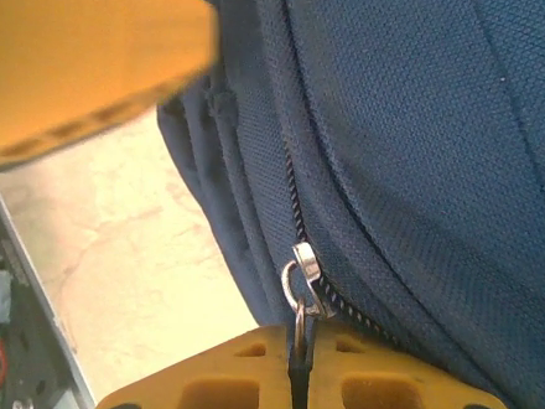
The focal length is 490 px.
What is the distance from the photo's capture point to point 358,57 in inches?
3.35

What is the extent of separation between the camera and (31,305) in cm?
34.1

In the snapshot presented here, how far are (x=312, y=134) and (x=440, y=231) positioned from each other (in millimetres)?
28

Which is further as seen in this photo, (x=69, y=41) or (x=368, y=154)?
(x=69, y=41)

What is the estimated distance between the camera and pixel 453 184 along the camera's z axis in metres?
0.079

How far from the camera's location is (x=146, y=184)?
293mm

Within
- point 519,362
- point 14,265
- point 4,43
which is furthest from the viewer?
point 14,265

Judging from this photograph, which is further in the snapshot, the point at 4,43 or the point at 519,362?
the point at 4,43

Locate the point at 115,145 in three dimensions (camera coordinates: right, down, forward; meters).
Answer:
(-0.099, -0.038, 0.313)

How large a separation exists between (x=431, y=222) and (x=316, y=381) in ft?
0.103

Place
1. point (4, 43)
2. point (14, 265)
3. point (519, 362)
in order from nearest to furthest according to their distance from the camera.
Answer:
point (519, 362)
point (4, 43)
point (14, 265)

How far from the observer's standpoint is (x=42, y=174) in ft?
1.177

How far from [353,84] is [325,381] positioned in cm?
4.9

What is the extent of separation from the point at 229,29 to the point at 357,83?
0.130 ft

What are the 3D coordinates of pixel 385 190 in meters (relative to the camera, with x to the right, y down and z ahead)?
(0.019, -0.002, 0.082)

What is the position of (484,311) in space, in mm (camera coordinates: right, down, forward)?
(33, 16, 74)

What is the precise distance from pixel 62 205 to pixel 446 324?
12.42 inches

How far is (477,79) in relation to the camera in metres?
0.079

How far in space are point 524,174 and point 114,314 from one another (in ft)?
0.886

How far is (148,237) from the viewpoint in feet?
0.945

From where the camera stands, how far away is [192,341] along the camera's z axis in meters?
0.262

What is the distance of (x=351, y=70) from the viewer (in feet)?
0.279
